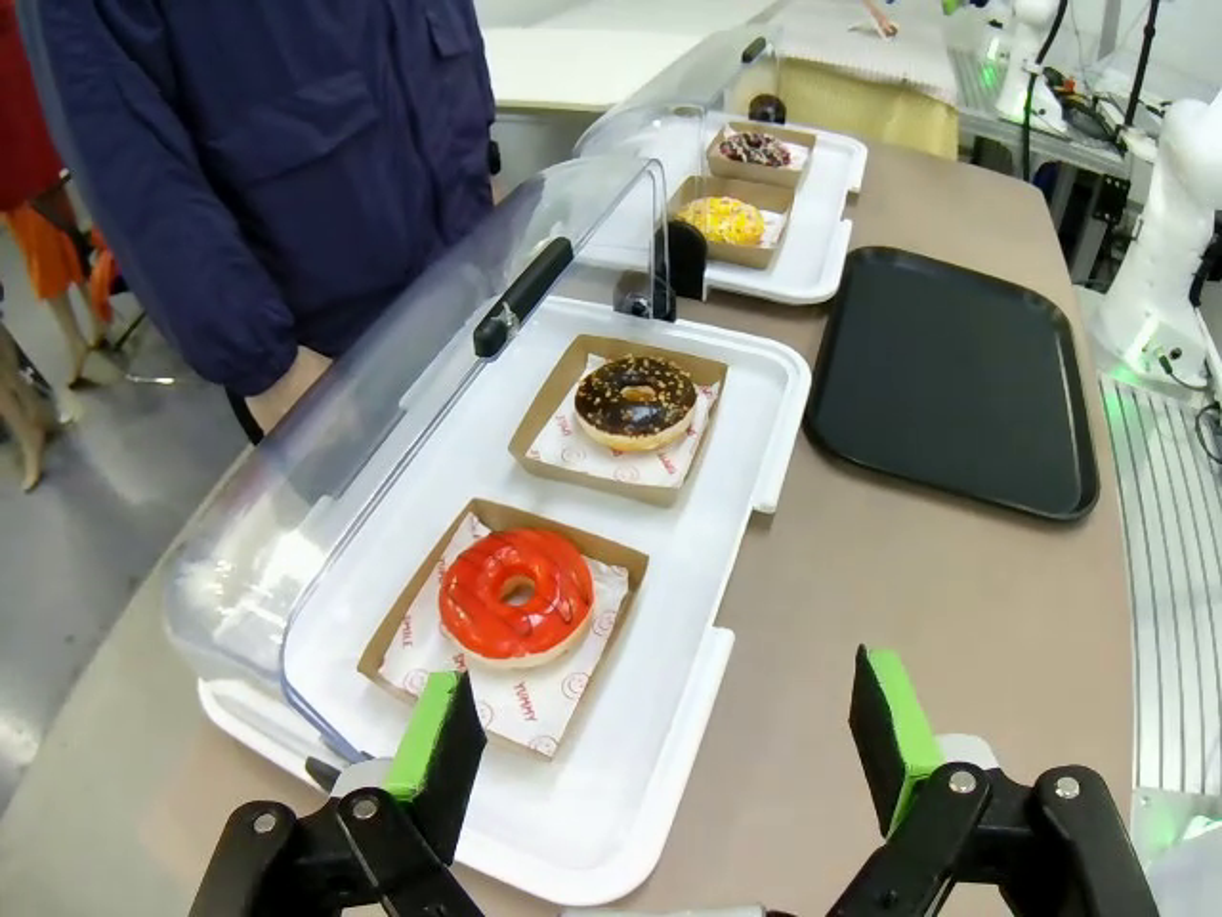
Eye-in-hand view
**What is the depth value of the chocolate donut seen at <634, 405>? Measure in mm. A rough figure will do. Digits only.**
524

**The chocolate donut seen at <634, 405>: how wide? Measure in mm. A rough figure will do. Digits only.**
93

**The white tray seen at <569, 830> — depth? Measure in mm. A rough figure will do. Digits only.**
348

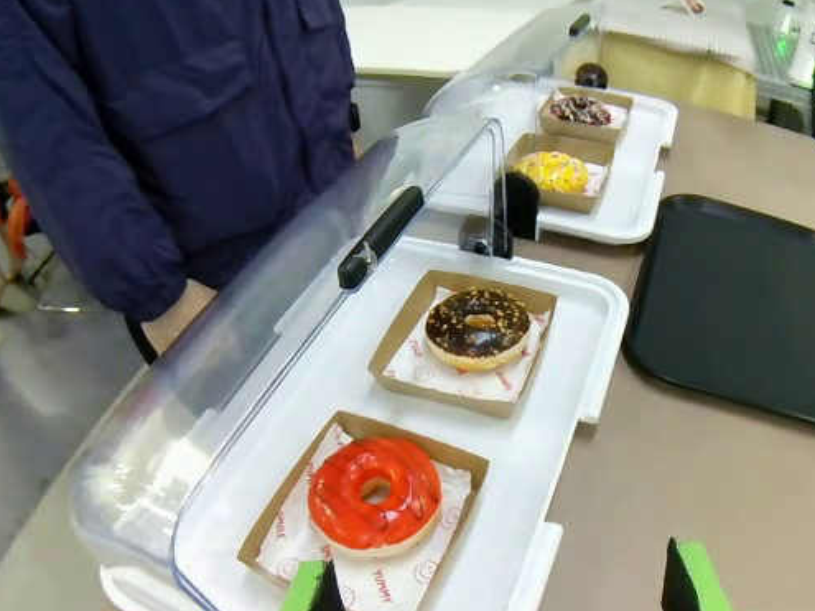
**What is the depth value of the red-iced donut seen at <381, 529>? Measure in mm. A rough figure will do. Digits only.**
397

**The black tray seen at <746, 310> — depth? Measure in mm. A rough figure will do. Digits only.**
584

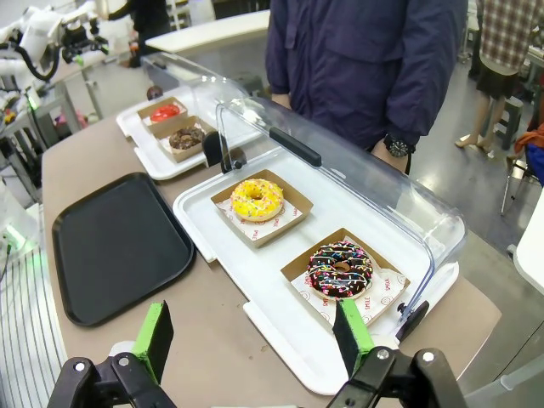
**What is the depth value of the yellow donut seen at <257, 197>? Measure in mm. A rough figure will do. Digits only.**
532

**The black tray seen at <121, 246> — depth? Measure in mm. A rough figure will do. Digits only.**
519

